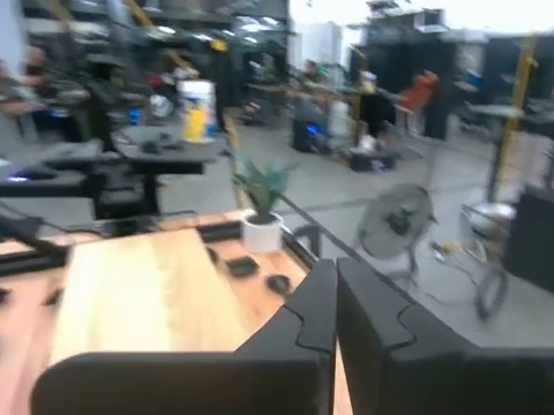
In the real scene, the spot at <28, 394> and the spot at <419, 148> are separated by 5.9 meters, point to point.
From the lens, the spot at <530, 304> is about 2.1 meters away.
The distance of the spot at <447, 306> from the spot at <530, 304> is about 0.5 meters.
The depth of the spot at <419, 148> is 5.7 meters.
